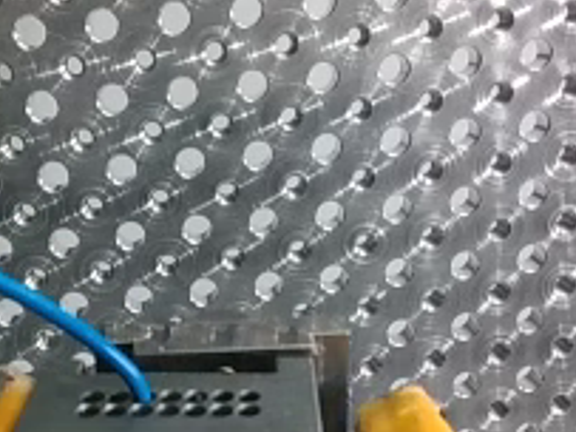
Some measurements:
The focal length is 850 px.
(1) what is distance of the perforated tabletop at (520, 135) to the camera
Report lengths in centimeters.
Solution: 26.0
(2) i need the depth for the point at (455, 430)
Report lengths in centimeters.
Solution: 28.0
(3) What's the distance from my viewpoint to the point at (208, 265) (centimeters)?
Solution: 25.7
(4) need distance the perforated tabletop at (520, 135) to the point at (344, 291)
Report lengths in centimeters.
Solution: 6.8
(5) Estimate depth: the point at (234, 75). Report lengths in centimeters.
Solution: 24.5
